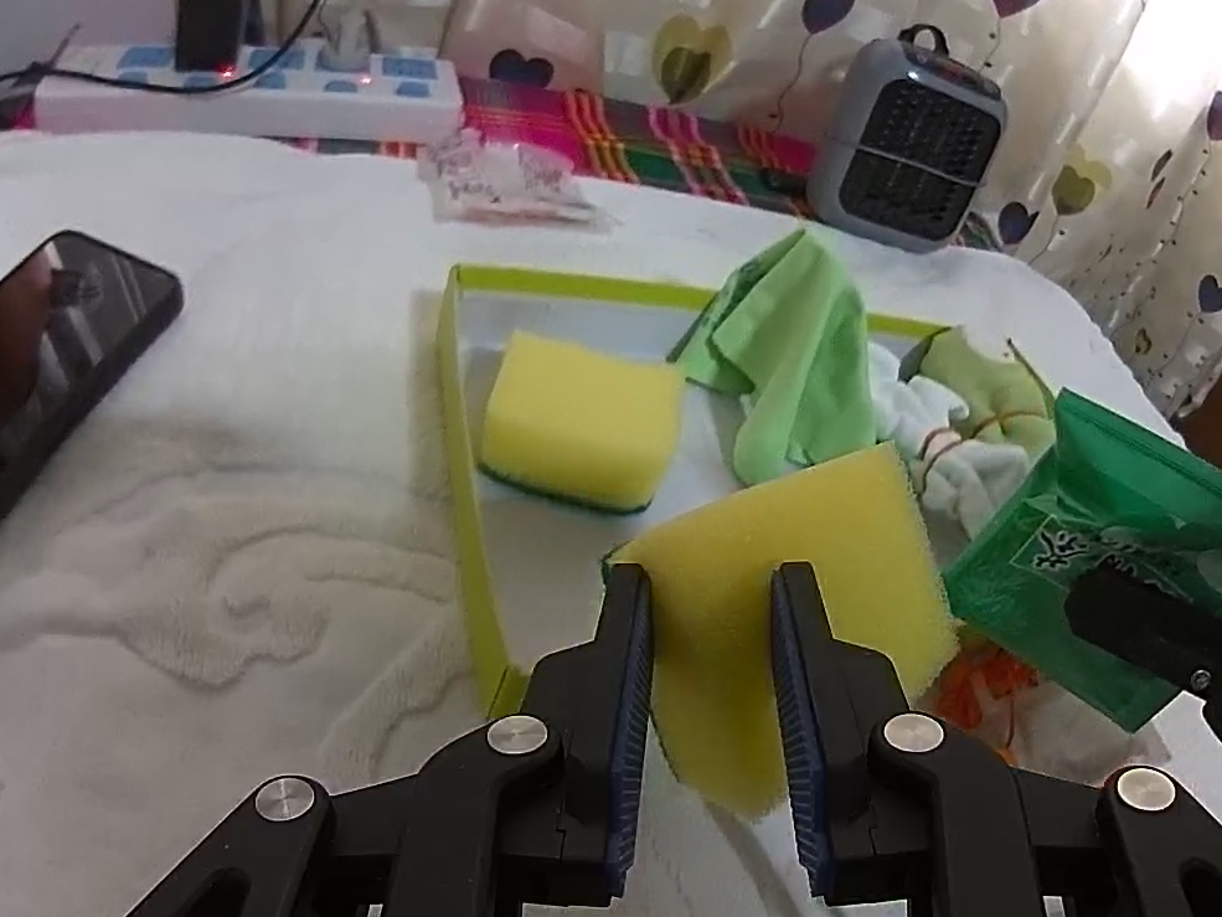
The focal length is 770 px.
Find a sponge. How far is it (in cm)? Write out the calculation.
Position in the image: (579, 427)
Endpoints: (486, 403), (676, 446)
Apparent size = √((676 − 486)² + (446 − 403)²) = 195 px
Physical size ≈ 5.7 cm
Distance = focal length × physical size ÷ apparent size = 770 × 5.7 ÷ 195 = 22.5 cm
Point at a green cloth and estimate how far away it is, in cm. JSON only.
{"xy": [779, 338], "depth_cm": 27.3}
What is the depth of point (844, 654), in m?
0.093
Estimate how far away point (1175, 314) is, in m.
0.884
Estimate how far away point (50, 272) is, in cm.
19.2
